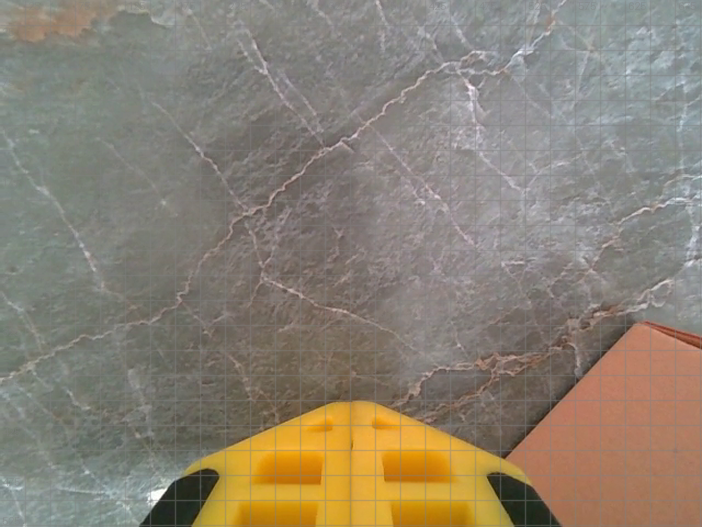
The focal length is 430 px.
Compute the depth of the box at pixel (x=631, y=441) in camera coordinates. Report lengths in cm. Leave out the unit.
8.8

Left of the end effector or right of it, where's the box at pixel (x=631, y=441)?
right

